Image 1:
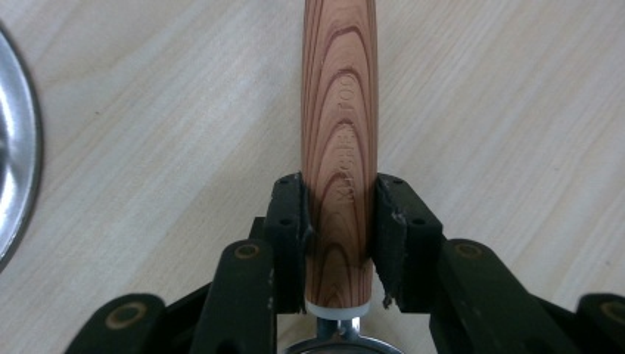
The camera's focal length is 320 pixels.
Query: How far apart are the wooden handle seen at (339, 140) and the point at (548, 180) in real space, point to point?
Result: 4.4 inches
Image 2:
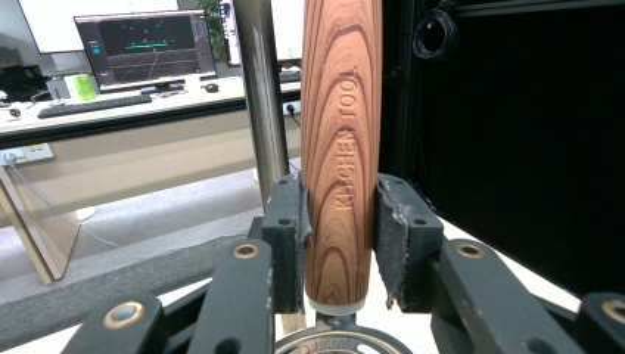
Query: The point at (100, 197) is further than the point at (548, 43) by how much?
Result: 18.8 inches
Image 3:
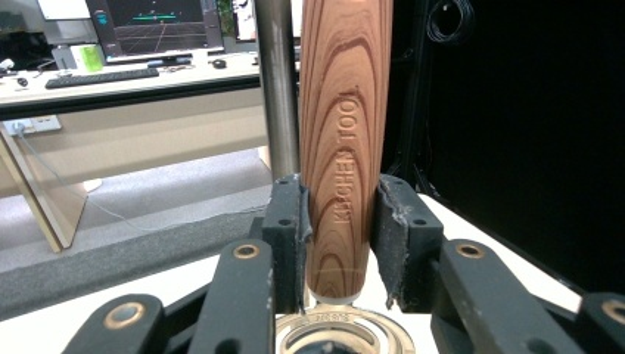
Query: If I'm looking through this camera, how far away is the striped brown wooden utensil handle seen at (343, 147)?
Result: 3.6 inches
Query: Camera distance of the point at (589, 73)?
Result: 35.6 inches
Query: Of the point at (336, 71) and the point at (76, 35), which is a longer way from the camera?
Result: the point at (76, 35)
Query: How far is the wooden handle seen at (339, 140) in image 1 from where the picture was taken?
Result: 3.1 inches
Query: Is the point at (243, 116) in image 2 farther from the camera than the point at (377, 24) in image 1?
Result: yes
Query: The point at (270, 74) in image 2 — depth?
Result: 6.5 inches
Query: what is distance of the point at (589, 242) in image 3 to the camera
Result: 38.8 inches
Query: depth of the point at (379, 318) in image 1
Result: 5.0 inches
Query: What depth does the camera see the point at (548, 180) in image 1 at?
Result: 5.3 inches
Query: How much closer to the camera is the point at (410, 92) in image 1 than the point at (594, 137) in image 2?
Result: 30.7 inches
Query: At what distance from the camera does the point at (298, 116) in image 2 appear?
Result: 66.8 inches
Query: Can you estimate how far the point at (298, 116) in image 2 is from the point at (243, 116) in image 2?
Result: 11.2 inches
